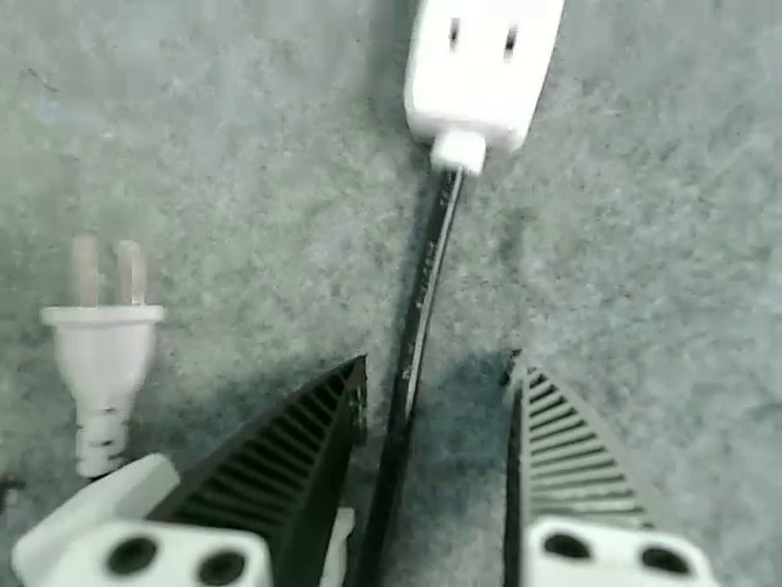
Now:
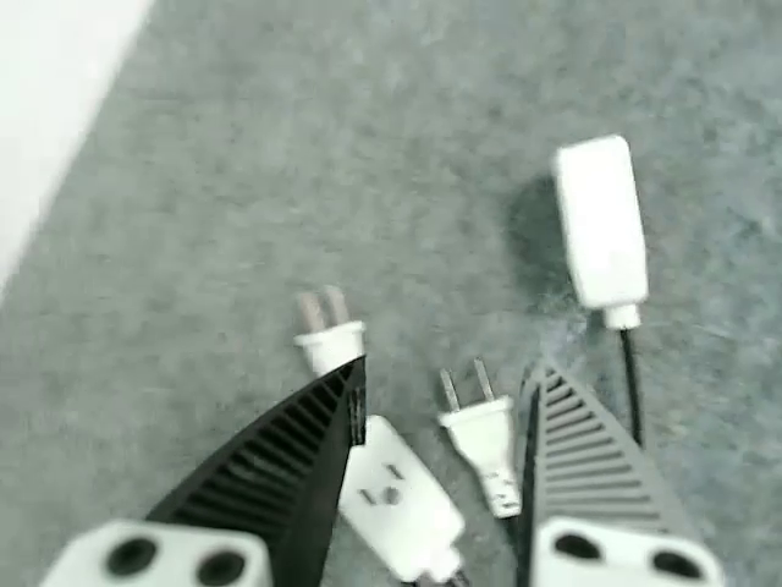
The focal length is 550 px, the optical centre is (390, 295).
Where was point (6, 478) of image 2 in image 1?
out of view
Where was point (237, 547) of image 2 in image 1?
on the gripper
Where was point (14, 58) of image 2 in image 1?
out of view
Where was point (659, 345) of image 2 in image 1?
hidden
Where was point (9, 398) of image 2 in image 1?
out of view
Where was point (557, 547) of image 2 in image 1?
on the gripper
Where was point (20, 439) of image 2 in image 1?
out of view
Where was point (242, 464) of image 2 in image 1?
on the gripper
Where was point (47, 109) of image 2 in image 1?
out of view
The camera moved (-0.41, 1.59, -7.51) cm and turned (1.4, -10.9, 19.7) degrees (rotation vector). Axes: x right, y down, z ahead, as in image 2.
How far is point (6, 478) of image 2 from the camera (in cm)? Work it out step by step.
Same point in image 1: out of view, so can't triangulate
Depth: about 27.4 cm
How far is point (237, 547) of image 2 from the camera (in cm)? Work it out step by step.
Same point in image 1: it moves with the camera, so can't triangulate
Depth: about 7.3 cm
